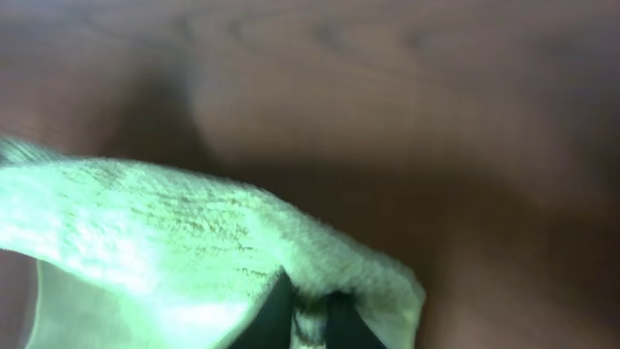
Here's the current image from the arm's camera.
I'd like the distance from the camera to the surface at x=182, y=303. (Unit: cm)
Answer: Roughly 23.0cm
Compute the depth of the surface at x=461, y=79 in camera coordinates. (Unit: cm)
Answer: Roughly 25.2cm
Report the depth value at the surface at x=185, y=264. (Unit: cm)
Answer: Roughly 21.8cm
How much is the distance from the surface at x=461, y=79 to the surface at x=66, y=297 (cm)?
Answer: Roughly 38.6cm
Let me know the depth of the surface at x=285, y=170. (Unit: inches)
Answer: Roughly 10.5in
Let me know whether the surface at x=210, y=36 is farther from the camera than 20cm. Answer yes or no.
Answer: Yes
